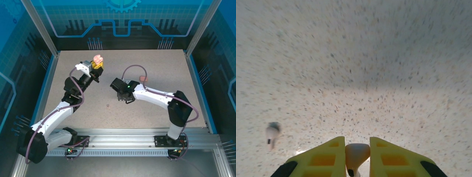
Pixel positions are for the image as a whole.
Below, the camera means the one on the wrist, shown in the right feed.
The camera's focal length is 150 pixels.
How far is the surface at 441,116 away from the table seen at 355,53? About 5.0 inches
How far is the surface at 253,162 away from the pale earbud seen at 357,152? About 7.4 inches
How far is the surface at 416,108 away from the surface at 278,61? About 7.1 inches
